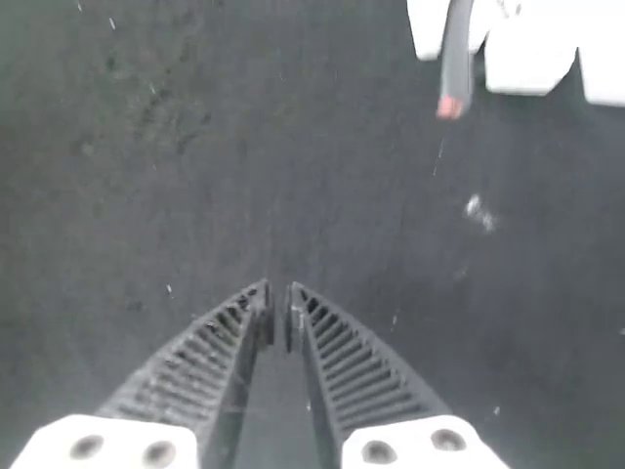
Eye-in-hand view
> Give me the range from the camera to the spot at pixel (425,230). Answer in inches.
Its depth is about 6.8 in.
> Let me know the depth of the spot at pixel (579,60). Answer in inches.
Maybe 7.5 in.
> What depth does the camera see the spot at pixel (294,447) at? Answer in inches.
6.1 in, roughly.
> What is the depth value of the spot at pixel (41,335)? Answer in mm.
Depth: 169 mm.
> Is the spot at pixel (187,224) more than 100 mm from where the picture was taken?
Yes
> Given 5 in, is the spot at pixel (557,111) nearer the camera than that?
No
